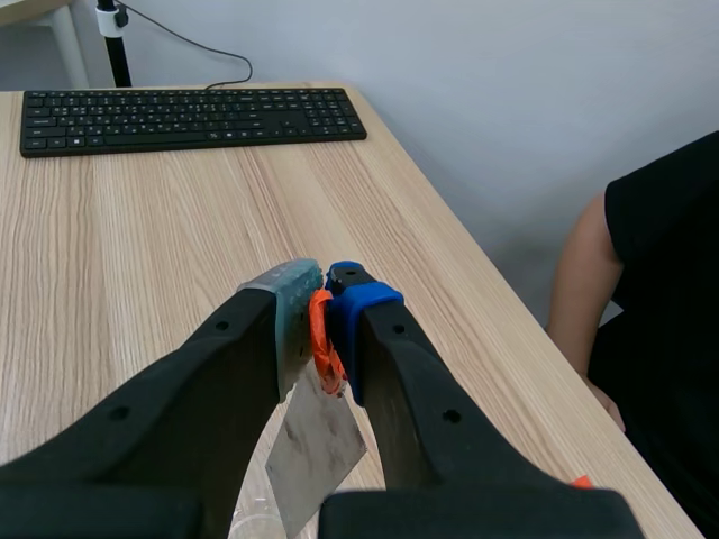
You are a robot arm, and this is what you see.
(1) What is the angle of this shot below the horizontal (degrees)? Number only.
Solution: 48
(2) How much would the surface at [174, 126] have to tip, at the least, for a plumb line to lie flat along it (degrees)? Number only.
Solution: 85
